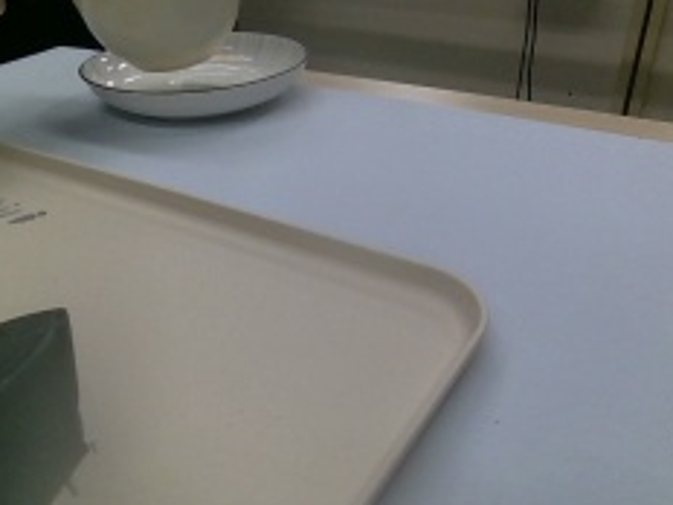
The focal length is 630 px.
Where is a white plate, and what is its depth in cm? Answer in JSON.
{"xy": [160, 97], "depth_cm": 43.5}
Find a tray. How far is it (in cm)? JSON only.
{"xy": [277, 341], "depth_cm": 24.8}
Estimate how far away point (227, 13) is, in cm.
43.8
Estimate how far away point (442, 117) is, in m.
0.45
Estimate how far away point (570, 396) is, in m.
0.22
